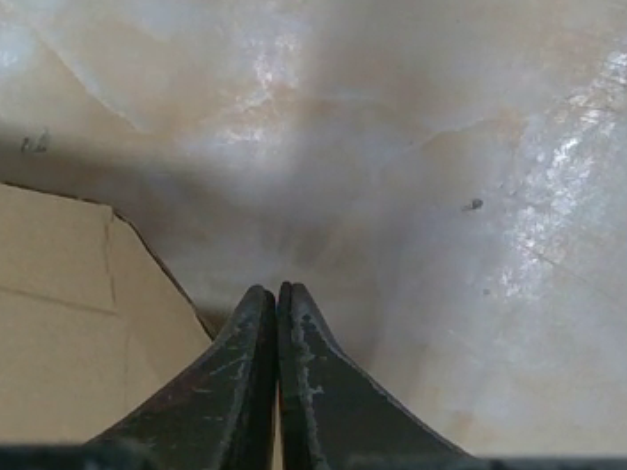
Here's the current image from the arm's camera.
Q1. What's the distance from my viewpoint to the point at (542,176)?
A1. 5.5 inches

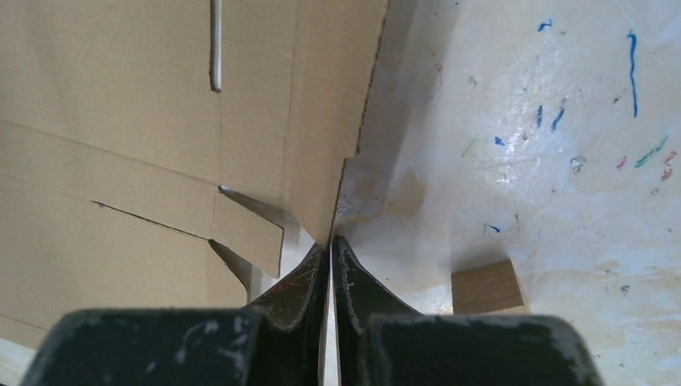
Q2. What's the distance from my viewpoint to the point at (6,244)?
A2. 8.6 inches

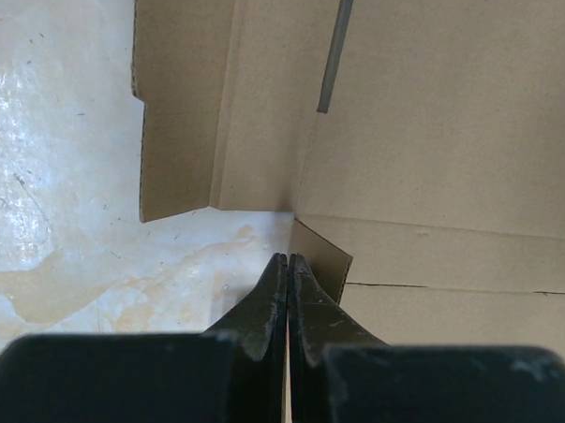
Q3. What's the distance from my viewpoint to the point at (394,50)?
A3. 5.6 inches

